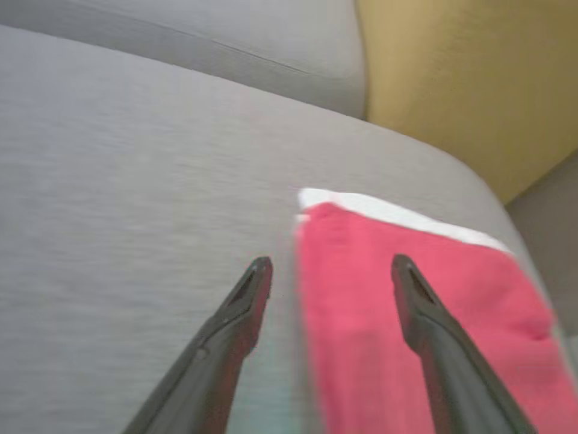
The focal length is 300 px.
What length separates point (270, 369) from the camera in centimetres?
14.2

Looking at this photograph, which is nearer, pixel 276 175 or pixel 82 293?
pixel 82 293

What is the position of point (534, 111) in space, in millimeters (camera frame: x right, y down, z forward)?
(324, -141, 360)

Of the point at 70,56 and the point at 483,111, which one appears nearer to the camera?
the point at 70,56

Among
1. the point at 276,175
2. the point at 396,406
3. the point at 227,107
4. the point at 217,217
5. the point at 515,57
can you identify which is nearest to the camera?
the point at 396,406

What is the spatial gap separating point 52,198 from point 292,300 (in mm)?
133

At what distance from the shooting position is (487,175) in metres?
0.453

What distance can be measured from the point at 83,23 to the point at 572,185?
683 millimetres

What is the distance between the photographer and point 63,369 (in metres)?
0.121

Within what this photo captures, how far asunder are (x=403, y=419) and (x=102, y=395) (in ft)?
0.447

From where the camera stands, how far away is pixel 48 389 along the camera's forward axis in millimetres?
116

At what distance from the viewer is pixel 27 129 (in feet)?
0.610

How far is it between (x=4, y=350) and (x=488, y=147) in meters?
0.521

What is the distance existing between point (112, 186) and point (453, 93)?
0.375 metres

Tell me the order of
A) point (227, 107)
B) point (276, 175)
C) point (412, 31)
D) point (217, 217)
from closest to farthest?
point (217, 217) < point (276, 175) < point (227, 107) < point (412, 31)

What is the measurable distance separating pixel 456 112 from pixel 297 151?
258mm

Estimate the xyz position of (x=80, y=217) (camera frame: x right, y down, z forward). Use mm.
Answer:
(-104, 1, 161)

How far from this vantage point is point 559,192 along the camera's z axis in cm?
41.8

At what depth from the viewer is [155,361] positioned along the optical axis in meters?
0.131

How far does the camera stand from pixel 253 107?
26.9 centimetres

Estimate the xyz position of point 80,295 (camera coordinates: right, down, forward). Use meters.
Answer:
(-0.092, 0.035, 0.139)

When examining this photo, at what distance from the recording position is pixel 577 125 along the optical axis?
37.0cm

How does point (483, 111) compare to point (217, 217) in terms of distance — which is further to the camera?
point (483, 111)
